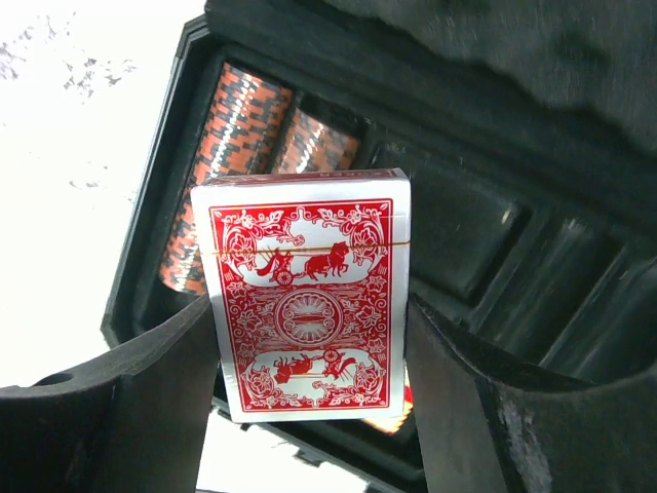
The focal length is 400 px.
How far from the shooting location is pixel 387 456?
257 millimetres

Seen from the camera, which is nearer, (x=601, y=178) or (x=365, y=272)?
(x=365, y=272)

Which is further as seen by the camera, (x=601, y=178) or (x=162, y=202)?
(x=162, y=202)

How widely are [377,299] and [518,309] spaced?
159mm

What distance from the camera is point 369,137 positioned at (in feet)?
0.731

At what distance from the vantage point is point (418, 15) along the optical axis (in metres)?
0.168

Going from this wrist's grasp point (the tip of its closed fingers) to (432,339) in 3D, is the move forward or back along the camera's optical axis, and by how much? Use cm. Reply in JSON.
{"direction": "back", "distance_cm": 4.8}

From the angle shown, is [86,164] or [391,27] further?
[86,164]

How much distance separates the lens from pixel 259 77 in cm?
20.4

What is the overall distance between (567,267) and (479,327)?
0.203 feet

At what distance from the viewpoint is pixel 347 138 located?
0.209 m

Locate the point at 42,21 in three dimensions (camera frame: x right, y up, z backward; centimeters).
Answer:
(-19.3, 15.2, -26.5)

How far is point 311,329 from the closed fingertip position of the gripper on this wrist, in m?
0.017

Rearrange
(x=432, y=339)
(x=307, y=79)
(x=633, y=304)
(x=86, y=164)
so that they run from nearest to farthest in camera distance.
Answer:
(x=432, y=339)
(x=307, y=79)
(x=633, y=304)
(x=86, y=164)

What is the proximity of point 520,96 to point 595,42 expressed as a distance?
3.3 cm

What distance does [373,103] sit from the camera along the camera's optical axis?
0.199m

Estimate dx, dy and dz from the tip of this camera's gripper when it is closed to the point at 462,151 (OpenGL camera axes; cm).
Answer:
(7.1, 6.9, -5.2)

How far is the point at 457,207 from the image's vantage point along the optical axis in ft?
0.790

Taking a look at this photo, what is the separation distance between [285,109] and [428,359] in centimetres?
16.3

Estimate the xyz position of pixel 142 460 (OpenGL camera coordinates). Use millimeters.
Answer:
(-37, -42, -78)

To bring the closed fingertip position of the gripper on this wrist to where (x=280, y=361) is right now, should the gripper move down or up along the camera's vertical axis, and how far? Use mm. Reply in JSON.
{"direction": "down", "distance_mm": 19}

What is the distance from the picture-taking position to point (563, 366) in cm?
25.2

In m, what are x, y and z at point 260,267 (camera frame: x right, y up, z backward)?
(-0.022, -0.006, -0.125)

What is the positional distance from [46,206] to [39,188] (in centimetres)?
1.5

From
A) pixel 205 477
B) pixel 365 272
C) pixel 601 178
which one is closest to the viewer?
pixel 365 272

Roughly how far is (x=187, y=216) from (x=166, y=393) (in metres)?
0.158

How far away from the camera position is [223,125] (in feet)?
0.698
